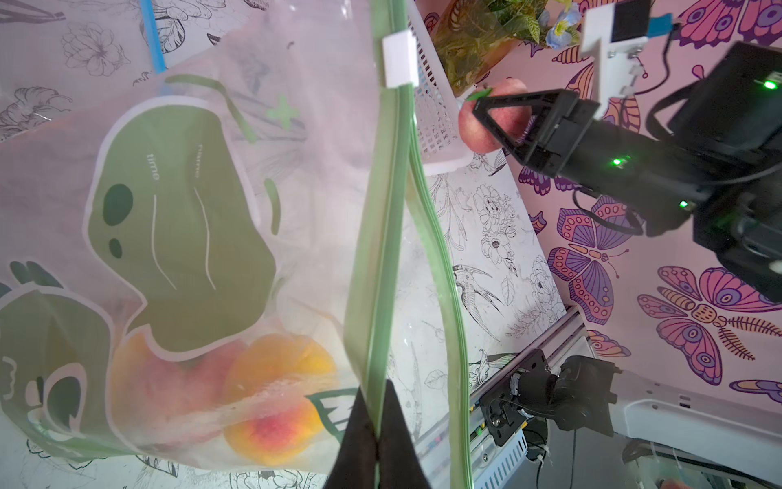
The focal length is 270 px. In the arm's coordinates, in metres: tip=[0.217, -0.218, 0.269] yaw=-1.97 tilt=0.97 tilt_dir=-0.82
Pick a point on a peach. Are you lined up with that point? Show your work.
Peach: at (511, 117)
Where the gripper would land if it went straight down: (258, 369)
Gap right in the image ~ 0.169 m
Gap up in the image ~ 0.220 m
Image right, in the arm's axes = (cos(yaw), sin(yaw)) = (cos(-1.97), sin(-1.97)) = (-0.389, -0.921)
Image up, in the arm's axes = (-sin(yaw), cos(yaw)) = (0.921, -0.389)
Move = gap right * image right + gap up * image up = 0.169 * (-0.389, -0.921) + 0.220 * (0.921, -0.389) = (0.137, -0.241) m
Target = tip + move = (0.217, -0.218) + (0.137, -0.241) = (0.354, -0.459) m
Length of the move = sqrt(0.137**2 + (-0.241)**2) = 0.277 m
Lined up (within 0.02 m)? 0.277 >= 0.02, so no
